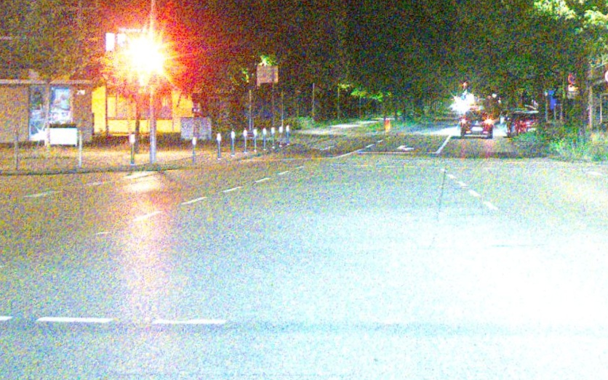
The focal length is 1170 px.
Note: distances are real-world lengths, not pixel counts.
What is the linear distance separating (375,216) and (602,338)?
9.09 metres

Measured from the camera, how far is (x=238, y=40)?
5885 cm

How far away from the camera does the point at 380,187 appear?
2354 centimetres

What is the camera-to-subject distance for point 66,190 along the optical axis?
2377 cm

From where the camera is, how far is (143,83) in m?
41.1

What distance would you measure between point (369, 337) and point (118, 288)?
3.08m

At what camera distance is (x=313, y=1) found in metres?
67.4

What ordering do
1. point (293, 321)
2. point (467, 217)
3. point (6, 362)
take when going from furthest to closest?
point (467, 217)
point (293, 321)
point (6, 362)

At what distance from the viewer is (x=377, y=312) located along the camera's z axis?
885 centimetres

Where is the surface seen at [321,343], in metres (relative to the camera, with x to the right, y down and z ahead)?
(0.12, 0.95, 7.76)

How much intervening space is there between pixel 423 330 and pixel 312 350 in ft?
3.13

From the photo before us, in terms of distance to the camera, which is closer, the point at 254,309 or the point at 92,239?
the point at 254,309

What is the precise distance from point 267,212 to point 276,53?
142ft

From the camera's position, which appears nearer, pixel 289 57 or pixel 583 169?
pixel 583 169

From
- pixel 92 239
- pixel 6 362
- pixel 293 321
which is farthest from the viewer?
pixel 92 239

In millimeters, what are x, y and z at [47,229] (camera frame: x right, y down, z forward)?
(-3188, 457, 15355)

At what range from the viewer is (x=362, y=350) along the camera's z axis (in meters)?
7.60

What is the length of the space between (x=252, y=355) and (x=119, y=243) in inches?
250

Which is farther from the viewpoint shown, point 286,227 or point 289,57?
point 289,57

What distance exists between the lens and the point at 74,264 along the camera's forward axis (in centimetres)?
1188

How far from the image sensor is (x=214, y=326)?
8.42 meters

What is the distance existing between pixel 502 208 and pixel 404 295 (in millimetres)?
9237

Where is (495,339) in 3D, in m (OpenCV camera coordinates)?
(1.27, 0.95, 7.77)
